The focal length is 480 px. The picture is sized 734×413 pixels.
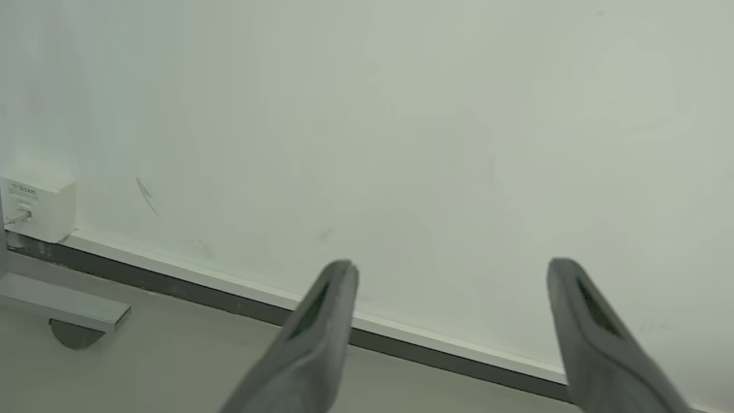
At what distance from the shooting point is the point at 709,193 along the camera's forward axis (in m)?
0.612

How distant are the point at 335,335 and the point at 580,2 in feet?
1.943

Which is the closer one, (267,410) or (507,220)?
(267,410)

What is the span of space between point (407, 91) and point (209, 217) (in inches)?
13.92

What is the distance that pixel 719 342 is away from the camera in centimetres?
71.2

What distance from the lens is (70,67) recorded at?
68.2cm

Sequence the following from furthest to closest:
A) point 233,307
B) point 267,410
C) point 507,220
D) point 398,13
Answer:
point 233,307, point 507,220, point 398,13, point 267,410

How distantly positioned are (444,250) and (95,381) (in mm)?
503

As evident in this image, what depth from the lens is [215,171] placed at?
714 millimetres

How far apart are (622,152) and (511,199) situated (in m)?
0.165

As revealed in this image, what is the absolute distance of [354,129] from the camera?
2.158ft

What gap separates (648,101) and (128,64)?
67.9cm

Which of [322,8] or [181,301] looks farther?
[181,301]

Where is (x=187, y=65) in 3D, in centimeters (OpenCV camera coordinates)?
(-22.8, -18.1, 65.7)

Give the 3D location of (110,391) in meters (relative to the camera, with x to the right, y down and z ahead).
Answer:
(-0.332, 0.241, 0.646)

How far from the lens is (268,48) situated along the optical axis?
63.2cm

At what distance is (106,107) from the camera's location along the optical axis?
0.698 meters

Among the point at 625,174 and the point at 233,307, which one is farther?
the point at 233,307

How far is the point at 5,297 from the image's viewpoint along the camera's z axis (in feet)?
2.137

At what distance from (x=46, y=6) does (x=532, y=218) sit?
694mm

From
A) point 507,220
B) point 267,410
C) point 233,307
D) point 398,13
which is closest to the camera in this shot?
point 267,410

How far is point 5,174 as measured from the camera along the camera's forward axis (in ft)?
2.369

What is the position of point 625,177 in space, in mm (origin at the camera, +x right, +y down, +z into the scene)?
(363, -42, 623)
